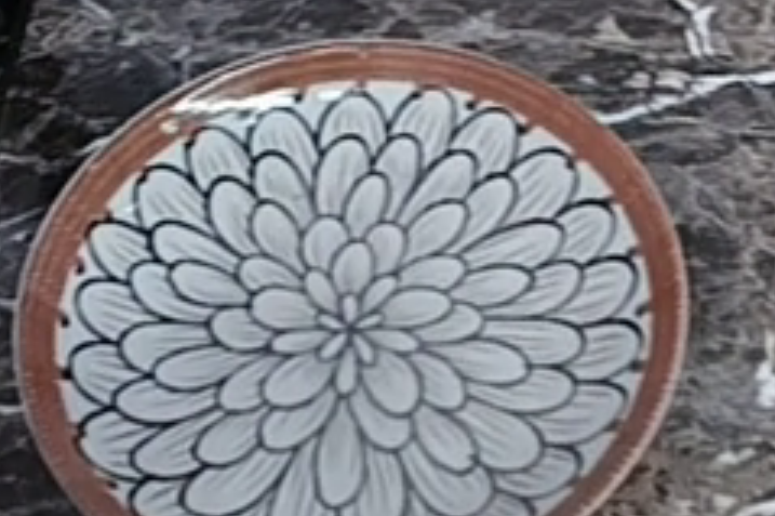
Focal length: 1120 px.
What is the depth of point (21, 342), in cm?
32.8
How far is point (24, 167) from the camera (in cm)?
41.9
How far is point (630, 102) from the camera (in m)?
0.415
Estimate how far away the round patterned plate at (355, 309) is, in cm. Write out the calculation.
Real size ≈ 20.1 cm
Edges: (17, 327), (682, 327)
Size in the image = 682 - 17 = 665 px
Depth = focal length · real size / size in the image = 1120 · 20.1 / 665 = 33.9 cm
